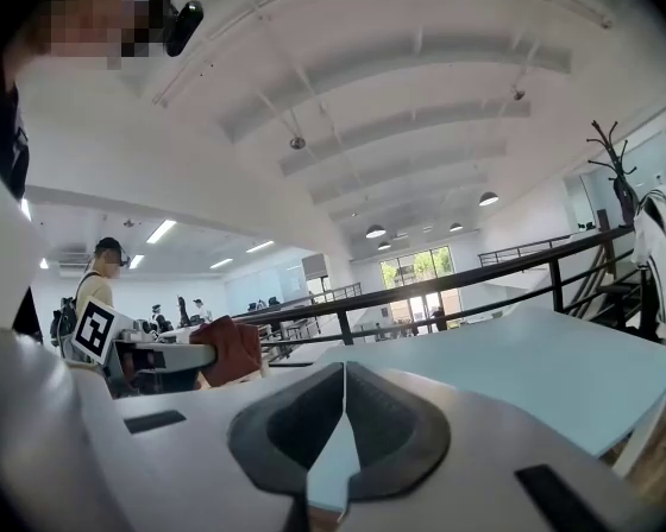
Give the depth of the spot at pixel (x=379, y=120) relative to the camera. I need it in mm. 2802 mm
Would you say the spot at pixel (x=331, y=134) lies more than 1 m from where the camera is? yes
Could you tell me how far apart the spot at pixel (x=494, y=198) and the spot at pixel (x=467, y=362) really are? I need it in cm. 504.9 cm
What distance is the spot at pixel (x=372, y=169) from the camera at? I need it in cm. 423.7 cm
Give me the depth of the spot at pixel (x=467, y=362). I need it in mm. 464 mm
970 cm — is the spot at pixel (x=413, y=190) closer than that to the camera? yes
